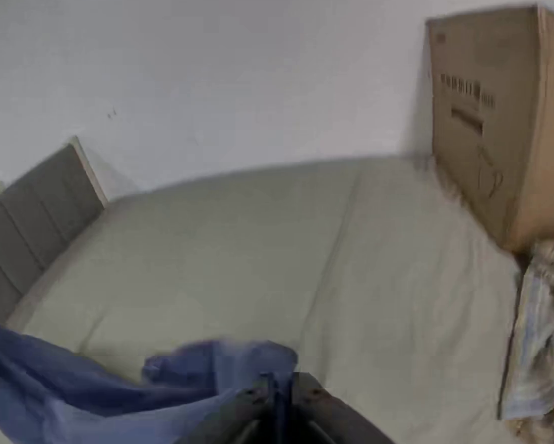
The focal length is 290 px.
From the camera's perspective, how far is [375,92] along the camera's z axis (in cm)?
92.5

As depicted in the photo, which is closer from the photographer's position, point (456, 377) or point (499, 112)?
point (456, 377)

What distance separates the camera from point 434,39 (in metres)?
0.740

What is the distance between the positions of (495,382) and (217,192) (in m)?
0.966

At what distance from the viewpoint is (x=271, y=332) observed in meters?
0.466

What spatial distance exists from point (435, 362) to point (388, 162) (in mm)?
768

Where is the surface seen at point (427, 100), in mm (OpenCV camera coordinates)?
(541, -461, 901)

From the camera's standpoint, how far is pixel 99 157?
3.929 feet

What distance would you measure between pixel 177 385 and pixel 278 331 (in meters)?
0.193

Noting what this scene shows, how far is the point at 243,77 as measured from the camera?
96.1 centimetres

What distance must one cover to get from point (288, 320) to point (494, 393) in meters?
0.364

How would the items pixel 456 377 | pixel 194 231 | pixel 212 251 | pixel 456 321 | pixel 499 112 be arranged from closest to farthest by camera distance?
pixel 456 377 → pixel 456 321 → pixel 499 112 → pixel 212 251 → pixel 194 231

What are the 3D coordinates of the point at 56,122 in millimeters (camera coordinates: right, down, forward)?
(-1088, -530, 1104)

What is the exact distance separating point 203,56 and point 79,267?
85.8 centimetres

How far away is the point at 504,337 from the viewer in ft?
1.126

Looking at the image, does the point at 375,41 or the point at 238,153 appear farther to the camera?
the point at 238,153

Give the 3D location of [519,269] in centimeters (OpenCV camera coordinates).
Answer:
(50.6, 8.0, 44.8)

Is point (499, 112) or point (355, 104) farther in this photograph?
point (355, 104)

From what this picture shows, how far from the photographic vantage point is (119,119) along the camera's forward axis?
1091 mm

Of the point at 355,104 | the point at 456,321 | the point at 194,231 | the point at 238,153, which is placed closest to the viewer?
the point at 456,321

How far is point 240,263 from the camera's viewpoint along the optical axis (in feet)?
2.122

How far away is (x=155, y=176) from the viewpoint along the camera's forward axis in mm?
1224

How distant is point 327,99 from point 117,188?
1.049 metres
